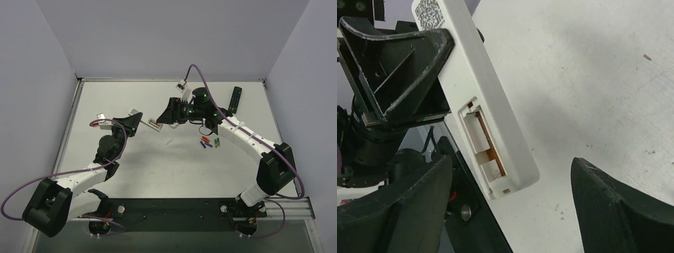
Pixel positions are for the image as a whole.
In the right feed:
How much approach distance remains between the fingertips and the slim white bar-shaped remote control at pixel x=476, y=94? -> Looks like 3.9 cm.
quick check: the slim white bar-shaped remote control at pixel x=476, y=94 left or right of the tool tip -> Left for the slim white bar-shaped remote control at pixel x=476, y=94.
